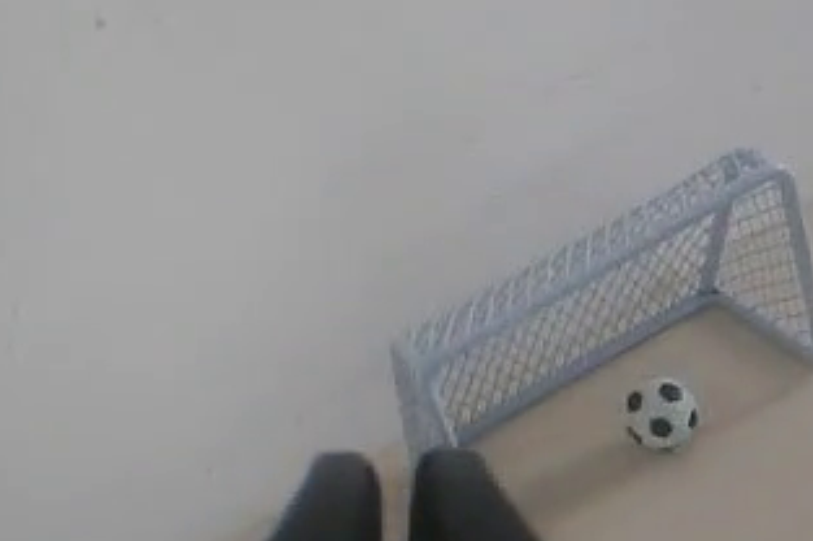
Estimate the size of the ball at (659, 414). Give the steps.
Actual span ≈ 3.8 cm
Edge pixels: (624, 414), (700, 414)
Span in the image = 700 - 624 = 76 px
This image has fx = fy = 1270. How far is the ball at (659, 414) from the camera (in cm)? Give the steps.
Distance = focal length × actual span / span in the image = 1270 × 3.8 / 76 = 63.5 cm
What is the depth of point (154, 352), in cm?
61.8
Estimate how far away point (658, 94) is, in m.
0.680
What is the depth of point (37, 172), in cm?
56.0
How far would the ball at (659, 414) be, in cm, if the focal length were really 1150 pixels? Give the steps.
Distance = focal length × actual span / span in the image = 1150 × 3.8 / 76 = 57.5 cm
